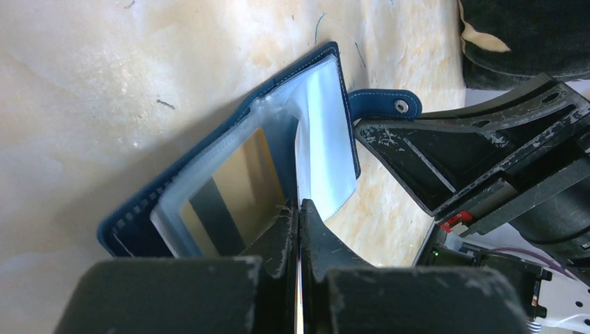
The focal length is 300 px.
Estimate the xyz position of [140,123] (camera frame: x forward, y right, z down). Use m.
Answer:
(0.104, -0.055, -0.015)

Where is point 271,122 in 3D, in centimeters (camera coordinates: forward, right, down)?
(14.6, -1.4, -2.2)

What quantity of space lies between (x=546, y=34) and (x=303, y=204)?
0.379m

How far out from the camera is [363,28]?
0.214 metres

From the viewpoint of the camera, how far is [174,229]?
10.6 centimetres

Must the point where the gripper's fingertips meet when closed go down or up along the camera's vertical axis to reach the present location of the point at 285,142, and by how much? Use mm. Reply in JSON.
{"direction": "up", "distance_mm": 32}

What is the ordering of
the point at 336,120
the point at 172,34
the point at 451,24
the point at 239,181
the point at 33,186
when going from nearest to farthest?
the point at 33,186
the point at 172,34
the point at 239,181
the point at 336,120
the point at 451,24

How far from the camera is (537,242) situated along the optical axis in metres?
0.189

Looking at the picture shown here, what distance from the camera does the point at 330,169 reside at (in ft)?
0.621

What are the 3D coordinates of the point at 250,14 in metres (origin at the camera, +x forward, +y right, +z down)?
(0.133, -0.022, -0.068)

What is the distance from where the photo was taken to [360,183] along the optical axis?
0.829 ft

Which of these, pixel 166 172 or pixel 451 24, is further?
pixel 451 24

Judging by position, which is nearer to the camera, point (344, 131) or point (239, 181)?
point (239, 181)

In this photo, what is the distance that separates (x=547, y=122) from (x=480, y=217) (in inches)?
2.51

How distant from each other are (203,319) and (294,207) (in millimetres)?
102

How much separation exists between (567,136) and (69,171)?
0.712 ft

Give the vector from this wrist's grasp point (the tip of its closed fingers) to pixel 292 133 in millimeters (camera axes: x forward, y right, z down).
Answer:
(9, -4, -37)

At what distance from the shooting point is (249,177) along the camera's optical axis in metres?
0.137

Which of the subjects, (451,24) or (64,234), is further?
(451,24)

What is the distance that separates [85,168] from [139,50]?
0.042 meters

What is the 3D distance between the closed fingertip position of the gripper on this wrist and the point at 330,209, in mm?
55

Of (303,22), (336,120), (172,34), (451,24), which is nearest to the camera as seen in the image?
(172,34)

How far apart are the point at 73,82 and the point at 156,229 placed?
0.053 m

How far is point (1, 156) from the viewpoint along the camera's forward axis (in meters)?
0.078

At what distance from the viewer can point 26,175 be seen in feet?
0.269

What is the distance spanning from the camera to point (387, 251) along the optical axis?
1.117 feet

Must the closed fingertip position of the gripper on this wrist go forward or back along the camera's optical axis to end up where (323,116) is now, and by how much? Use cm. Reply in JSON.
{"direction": "forward", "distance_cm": 2.6}
